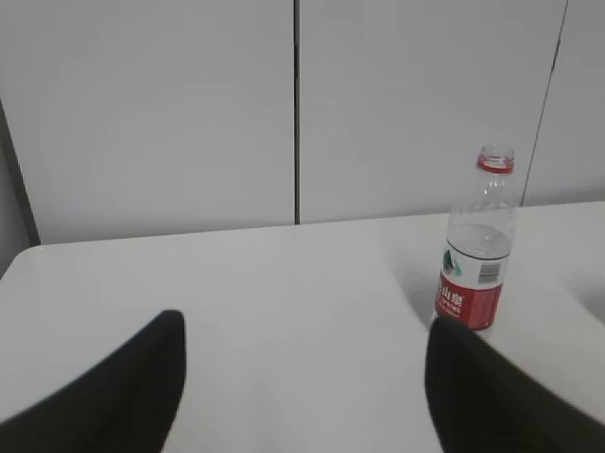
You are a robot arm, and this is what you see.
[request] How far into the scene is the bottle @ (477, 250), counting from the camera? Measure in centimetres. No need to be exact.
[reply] 41 cm
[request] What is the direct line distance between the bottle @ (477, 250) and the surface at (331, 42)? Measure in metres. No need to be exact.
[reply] 0.34 m
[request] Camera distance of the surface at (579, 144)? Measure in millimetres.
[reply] 738 mm
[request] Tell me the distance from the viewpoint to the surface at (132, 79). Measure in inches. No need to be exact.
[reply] 23 in
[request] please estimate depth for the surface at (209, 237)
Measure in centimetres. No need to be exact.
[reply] 69 cm
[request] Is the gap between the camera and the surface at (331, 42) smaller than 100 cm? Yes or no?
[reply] Yes
